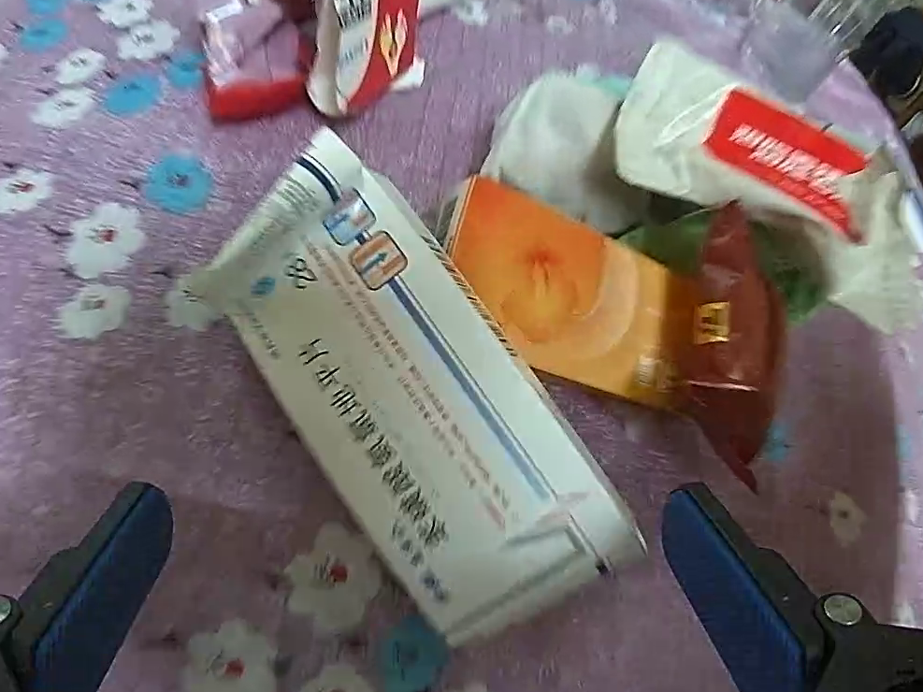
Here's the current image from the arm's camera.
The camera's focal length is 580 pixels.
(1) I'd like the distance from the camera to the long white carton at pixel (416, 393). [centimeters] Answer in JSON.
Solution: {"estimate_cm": 13.2}
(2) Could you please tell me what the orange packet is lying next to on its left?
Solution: The orange packet is lying next to a white box with printed text.
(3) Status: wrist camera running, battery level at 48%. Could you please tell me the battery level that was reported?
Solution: The reported battery level is 48%.
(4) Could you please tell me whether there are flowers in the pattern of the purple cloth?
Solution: Yes, the purple cloth has flowers in its pattern.
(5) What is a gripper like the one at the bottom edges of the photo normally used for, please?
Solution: A gripper is normally used for grasping and holding objects.
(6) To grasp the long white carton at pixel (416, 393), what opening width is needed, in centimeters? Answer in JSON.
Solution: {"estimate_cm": 5.4}
